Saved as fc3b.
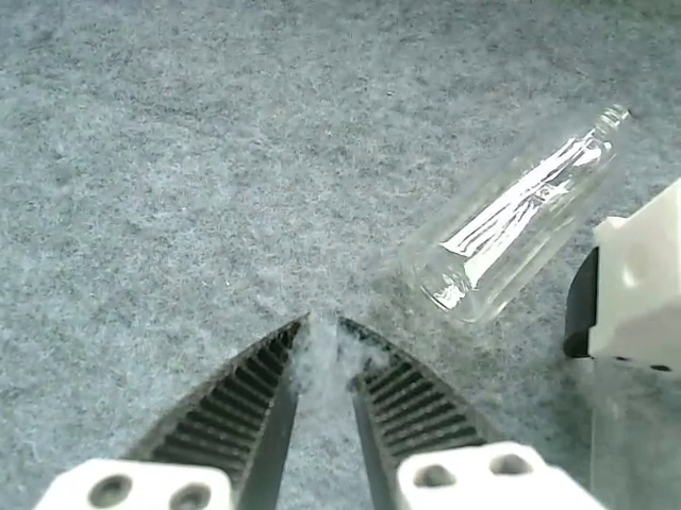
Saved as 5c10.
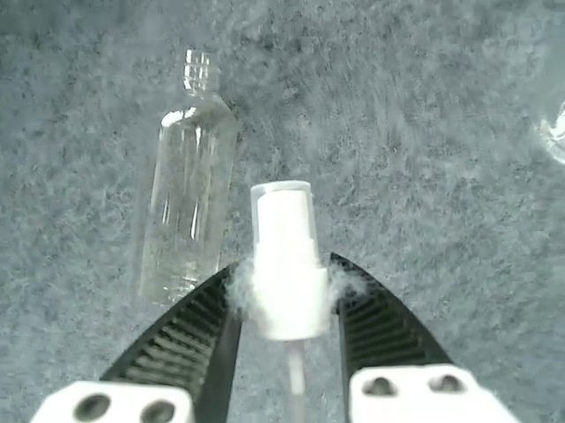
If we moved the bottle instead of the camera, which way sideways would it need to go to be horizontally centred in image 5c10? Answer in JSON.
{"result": "right"}

